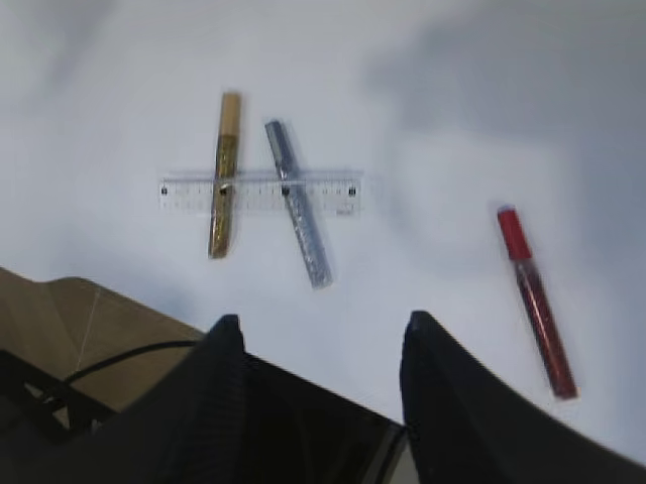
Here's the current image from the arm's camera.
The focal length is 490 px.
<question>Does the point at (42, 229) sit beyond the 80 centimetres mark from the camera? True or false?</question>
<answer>false</answer>
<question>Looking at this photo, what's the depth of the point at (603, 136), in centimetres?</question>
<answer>31.2</answer>
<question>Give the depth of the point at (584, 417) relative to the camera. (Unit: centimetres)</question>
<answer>32.6</answer>
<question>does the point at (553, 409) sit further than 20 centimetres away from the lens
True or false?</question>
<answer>true</answer>
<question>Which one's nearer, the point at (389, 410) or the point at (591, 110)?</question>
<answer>point at (591, 110)</answer>
